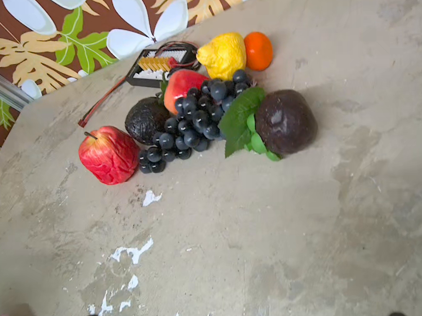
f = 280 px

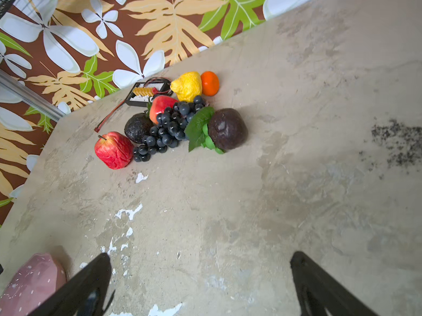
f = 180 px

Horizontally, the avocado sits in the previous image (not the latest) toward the left.
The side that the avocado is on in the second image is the left.
